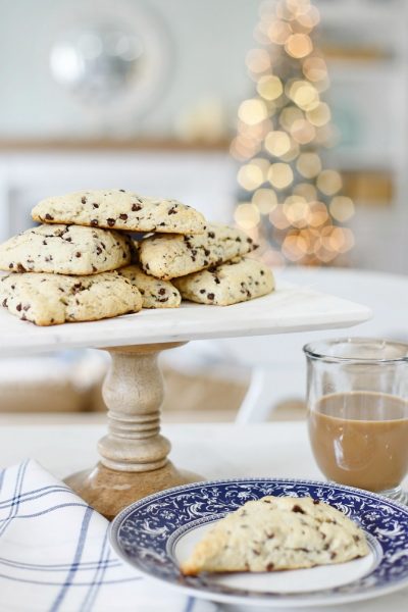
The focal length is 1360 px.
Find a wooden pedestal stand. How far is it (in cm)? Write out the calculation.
Pixel: (132, 435)
Edge pixels: (111, 518), (144, 345)
Size in the image = √((144 − 111)² + (518 − 345)²) = 176 px
True size ≈ 12.7 cm
Depth = focal length × true size ÷ size in the image = 1360 × 12.7 ÷ 176 = 98.1 cm
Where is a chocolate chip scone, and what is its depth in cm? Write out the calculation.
Pixel: (277, 539)
Edge pixels: (194, 549), (359, 528)
Size in the image = √((359 − 194)² + (549 − 528)²) = 166 px
True size ≈ 9.8 cm
Depth = focal length × true size ÷ size in the image = 1360 × 9.8 ÷ 166 = 80.3 cm
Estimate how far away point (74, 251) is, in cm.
88.7
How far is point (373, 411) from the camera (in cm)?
95.2
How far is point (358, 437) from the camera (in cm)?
94.5
